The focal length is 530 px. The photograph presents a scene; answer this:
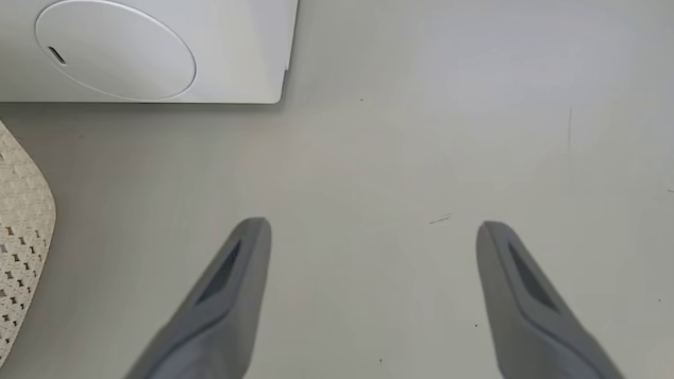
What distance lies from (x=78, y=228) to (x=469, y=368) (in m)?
0.299

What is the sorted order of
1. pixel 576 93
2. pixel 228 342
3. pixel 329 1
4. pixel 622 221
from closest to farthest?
pixel 228 342
pixel 622 221
pixel 576 93
pixel 329 1

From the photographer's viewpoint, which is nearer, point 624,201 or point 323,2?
point 624,201

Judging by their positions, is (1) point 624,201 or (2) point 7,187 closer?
(2) point 7,187

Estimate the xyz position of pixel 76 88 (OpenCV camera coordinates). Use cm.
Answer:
(-20.5, -8.0, 41.0)

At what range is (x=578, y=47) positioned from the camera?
43.9 cm

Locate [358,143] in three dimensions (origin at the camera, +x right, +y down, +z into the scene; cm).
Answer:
(1.8, -3.7, 41.4)

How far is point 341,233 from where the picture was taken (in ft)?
1.256

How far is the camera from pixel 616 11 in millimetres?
451

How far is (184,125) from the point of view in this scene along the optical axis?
435mm

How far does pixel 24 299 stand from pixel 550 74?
0.429 m

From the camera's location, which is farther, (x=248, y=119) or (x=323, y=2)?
(x=323, y=2)

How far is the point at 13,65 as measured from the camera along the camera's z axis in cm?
38.6

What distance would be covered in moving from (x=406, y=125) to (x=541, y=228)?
12.9cm

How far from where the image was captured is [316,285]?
1.206ft

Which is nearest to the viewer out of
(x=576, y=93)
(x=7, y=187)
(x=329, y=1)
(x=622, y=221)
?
(x=7, y=187)

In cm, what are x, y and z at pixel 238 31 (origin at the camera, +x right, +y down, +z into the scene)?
(-6.5, -10.5, 34.1)

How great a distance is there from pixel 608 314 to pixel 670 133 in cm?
16.0

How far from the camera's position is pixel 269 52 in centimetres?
36.8

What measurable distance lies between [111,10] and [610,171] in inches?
14.55

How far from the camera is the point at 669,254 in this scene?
1.167ft

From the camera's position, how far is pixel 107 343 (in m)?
0.365

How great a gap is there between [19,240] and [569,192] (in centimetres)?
37.9
